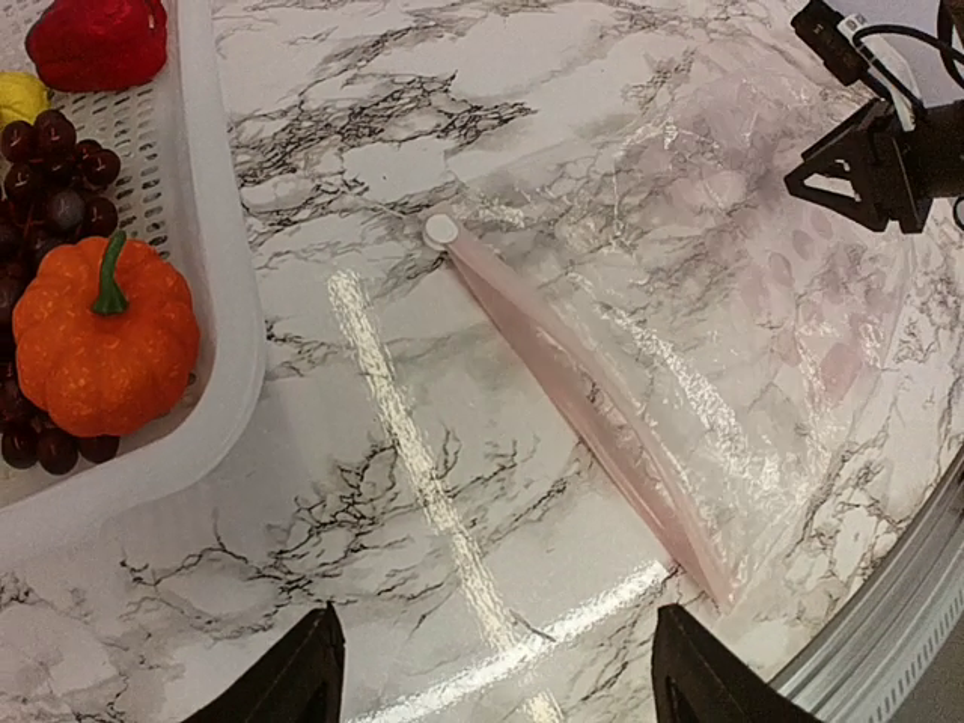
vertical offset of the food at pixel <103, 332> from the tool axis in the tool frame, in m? up 0.040 m
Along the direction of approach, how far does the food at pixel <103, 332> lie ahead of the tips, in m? about 0.073 m
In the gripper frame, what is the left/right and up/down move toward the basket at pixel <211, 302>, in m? left 0.075 m and up 0.054 m
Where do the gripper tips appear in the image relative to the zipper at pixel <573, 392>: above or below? below
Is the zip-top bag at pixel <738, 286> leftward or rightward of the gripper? right
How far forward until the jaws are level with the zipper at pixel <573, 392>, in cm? about 16.2 cm
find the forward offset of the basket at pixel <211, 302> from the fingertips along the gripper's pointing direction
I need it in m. about 0.054 m
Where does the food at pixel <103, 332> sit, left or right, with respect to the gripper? left
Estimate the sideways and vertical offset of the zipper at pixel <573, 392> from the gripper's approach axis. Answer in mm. right 39 mm and down 27 mm
